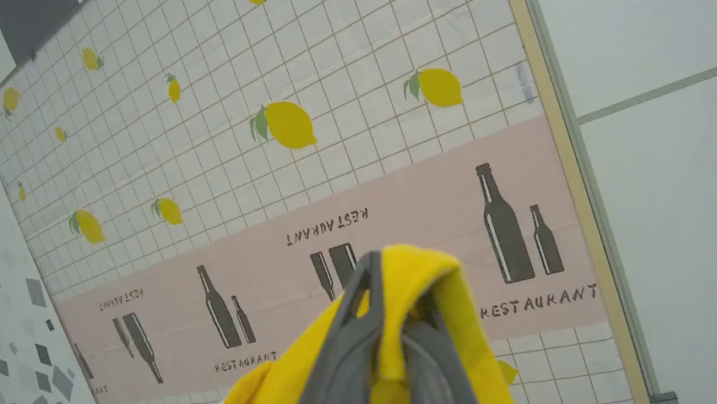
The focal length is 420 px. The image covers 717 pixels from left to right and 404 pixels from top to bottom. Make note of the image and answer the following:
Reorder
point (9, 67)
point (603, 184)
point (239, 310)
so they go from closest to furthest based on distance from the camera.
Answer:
point (603, 184) → point (239, 310) → point (9, 67)

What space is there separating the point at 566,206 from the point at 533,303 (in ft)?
0.502

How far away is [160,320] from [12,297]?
0.583 meters

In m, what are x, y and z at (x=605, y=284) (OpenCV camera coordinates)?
(0.348, 0.116, 0.563)

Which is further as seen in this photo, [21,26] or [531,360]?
[21,26]

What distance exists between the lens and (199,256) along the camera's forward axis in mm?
856

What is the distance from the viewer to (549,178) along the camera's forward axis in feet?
1.899

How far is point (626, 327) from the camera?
559 millimetres

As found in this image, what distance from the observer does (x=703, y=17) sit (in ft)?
1.993

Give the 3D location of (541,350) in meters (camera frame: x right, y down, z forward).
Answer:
(0.280, 0.226, 0.610)

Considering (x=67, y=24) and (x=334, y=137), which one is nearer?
(x=334, y=137)

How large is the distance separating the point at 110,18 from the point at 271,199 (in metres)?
0.484

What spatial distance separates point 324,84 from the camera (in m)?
0.695

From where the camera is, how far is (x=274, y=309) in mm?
806

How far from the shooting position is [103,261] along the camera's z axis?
3.201 feet

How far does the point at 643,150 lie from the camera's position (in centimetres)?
66.8

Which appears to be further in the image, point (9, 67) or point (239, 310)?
point (9, 67)

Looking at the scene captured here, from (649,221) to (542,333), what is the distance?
0.924 ft

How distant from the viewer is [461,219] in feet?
2.086

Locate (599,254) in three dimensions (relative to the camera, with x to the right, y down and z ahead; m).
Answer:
(0.336, 0.074, 0.561)

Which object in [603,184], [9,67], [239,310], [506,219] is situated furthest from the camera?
[9,67]

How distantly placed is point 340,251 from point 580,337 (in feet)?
1.308

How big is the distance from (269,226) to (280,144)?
0.154 metres
